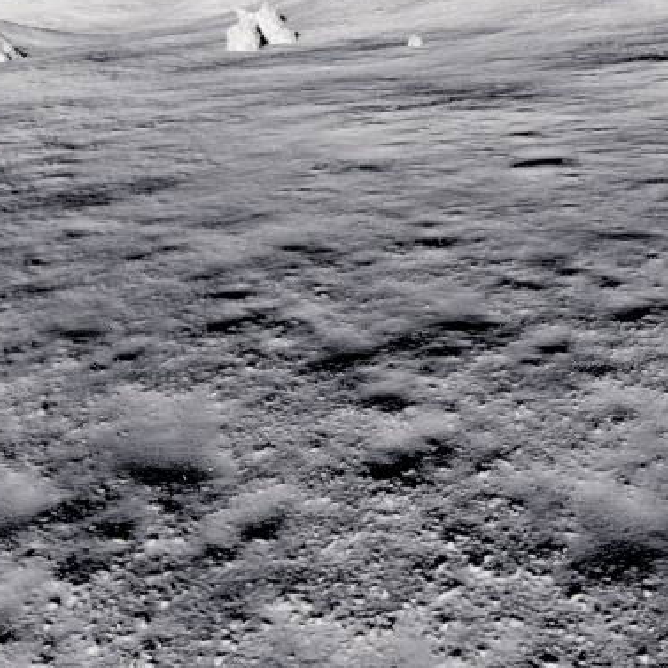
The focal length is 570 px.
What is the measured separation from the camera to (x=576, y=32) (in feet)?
113

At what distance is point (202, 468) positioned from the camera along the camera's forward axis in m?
6.00

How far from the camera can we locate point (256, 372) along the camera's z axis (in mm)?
7436

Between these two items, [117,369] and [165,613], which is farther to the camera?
[117,369]

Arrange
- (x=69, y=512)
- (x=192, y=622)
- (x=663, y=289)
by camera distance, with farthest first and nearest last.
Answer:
(x=663, y=289) → (x=69, y=512) → (x=192, y=622)

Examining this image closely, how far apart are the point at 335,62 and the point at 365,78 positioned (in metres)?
8.73

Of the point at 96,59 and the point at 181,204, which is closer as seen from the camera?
the point at 181,204

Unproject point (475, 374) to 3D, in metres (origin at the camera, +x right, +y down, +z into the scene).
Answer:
(1.71, 0.49, 6.63)

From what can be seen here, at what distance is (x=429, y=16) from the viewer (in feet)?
161

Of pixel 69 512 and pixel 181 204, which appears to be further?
pixel 181 204

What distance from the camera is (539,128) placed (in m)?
16.8

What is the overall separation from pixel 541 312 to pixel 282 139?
48.0 ft

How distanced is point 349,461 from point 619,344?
3.70 m

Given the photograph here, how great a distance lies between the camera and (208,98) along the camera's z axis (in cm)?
3026

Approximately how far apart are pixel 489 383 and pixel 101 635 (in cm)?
441

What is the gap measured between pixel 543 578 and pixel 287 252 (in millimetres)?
7951

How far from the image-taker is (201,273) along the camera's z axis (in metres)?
10.6

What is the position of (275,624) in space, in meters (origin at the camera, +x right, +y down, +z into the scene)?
(-0.42, 2.19, 4.32)

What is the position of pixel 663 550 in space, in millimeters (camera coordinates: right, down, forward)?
(2623, 1722, 4200)

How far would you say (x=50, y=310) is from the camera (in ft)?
33.1

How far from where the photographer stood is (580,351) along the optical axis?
6.69 meters

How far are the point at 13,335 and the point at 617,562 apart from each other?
9040 mm

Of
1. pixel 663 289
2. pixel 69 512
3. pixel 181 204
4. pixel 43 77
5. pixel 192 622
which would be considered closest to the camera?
pixel 192 622
